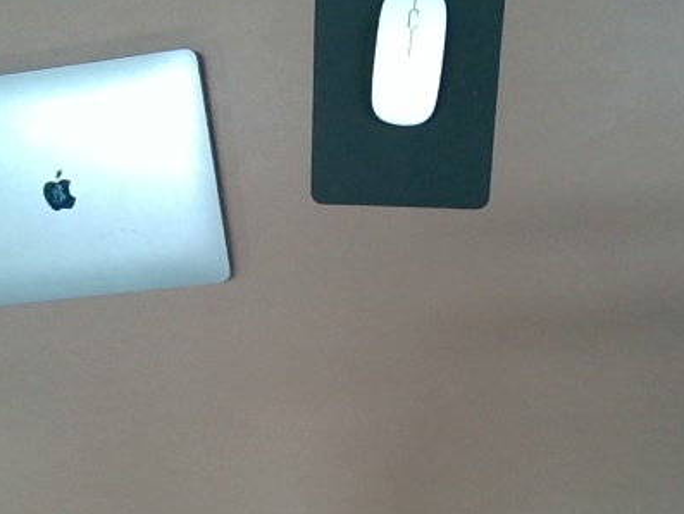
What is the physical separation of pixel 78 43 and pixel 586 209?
19.18 inches

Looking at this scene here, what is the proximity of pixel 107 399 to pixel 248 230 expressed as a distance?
23.0cm

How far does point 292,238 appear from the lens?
63.6 centimetres

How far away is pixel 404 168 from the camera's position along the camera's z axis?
2.039 ft

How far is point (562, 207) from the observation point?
2.041 feet

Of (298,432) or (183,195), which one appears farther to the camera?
(298,432)

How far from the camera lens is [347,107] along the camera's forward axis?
61.4 cm

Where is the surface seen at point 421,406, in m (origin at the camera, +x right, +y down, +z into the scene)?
(0.079, 0.149, 0.659)

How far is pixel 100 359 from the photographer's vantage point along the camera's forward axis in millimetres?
663

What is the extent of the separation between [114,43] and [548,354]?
0.498 m

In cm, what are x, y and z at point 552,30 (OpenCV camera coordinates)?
(18.3, -19.6, 59.7)

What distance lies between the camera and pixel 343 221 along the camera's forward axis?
0.632 meters

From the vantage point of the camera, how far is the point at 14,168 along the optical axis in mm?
626

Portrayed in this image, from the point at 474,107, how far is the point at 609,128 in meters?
0.122

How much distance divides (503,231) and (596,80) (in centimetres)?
15.4

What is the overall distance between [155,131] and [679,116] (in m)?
0.470

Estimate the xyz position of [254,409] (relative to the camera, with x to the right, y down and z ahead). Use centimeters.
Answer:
(-8.9, 15.5, 66.6)

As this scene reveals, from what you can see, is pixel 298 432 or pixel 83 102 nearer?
pixel 83 102

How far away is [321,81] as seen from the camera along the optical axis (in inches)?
24.07

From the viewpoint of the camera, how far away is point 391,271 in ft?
2.091

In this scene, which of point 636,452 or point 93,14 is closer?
point 93,14
